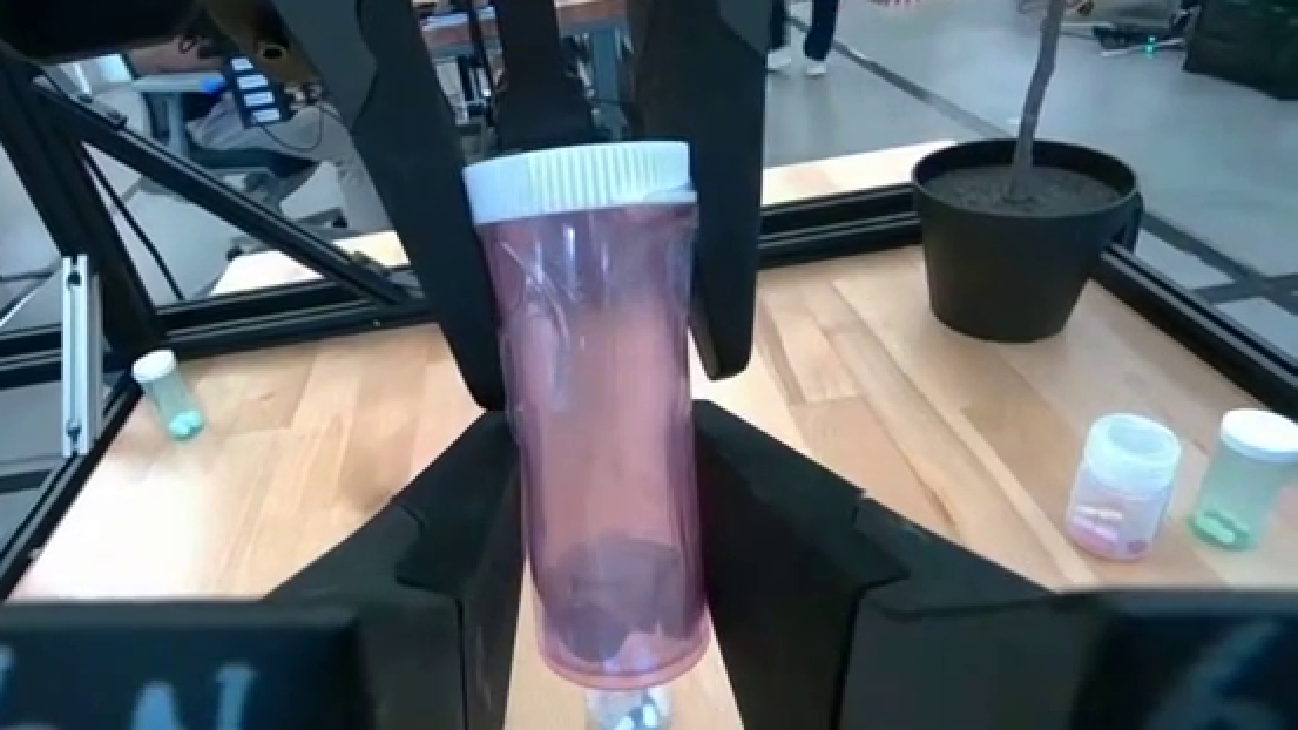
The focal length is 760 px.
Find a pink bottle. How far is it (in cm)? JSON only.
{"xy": [585, 212], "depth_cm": 8.2}
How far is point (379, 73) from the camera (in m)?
0.090
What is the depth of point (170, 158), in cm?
55.6
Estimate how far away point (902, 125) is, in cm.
302.9
